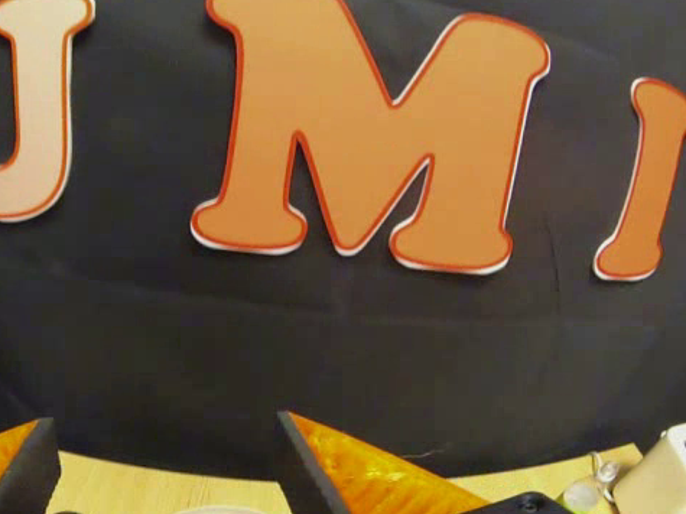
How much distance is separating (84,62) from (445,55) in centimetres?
37.1

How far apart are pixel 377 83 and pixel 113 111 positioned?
269 mm

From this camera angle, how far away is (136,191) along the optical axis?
17.27 inches

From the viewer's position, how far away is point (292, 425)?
14.6cm

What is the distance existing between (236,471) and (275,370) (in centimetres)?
24.0

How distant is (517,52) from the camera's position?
1.437 ft

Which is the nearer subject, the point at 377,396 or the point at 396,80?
the point at 396,80

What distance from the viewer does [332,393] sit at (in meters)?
0.578

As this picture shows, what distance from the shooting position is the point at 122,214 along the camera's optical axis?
0.448 metres

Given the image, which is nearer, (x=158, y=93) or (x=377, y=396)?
(x=158, y=93)

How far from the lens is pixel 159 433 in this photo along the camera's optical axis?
58.8cm

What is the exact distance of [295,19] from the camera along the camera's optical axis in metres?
0.388

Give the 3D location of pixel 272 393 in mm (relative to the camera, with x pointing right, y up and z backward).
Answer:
(-80, -198, -567)

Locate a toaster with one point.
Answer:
(663,482)

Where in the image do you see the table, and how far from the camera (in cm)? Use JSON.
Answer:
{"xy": [109, 497], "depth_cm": 49.6}

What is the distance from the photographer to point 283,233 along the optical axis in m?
0.476

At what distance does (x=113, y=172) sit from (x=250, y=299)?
0.219 meters

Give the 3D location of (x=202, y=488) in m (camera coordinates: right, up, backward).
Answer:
(-0.163, -0.375, -0.558)
